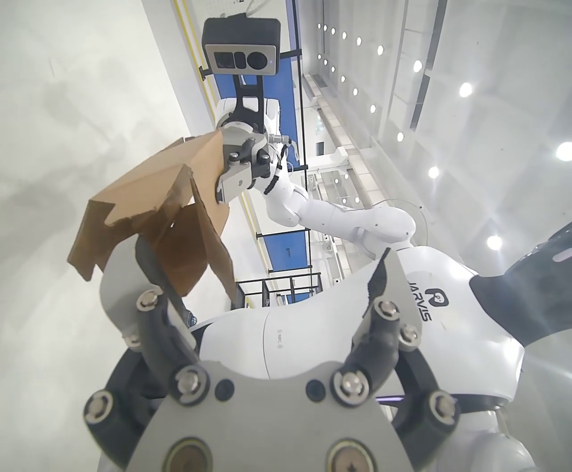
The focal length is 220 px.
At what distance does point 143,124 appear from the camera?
39.7 cm

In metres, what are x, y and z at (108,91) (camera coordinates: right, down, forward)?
(-0.254, -0.230, 0.309)

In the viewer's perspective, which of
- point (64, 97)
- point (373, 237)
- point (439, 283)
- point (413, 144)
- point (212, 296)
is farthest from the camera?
point (413, 144)

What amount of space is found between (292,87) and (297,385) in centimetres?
315.3

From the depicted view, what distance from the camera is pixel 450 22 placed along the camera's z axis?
2.91 meters

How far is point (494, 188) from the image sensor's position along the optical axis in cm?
306.7

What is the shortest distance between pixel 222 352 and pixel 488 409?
48.6 cm

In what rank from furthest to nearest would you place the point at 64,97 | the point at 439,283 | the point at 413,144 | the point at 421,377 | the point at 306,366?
1. the point at 413,144
2. the point at 306,366
3. the point at 439,283
4. the point at 64,97
5. the point at 421,377

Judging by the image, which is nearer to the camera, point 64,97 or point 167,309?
point 167,309

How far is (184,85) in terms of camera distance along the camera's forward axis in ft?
6.60

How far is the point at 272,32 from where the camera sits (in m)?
0.17

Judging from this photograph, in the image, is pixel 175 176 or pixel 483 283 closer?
pixel 175 176

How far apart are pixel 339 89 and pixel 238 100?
23.772ft

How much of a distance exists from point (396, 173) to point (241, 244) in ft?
13.24

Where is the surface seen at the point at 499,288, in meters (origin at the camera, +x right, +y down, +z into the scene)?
(0.394, 0.085, 0.345)

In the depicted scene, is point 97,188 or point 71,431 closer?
point 71,431

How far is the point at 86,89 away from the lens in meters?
0.27

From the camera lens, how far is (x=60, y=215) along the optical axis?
22.5 cm

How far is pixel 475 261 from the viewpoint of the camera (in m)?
3.60

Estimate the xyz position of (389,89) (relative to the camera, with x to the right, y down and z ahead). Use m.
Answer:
(2.561, -3.311, 4.512)

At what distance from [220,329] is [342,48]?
757.2cm

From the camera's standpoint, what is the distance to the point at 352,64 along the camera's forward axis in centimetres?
535.6

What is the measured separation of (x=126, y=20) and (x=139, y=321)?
0.56 metres
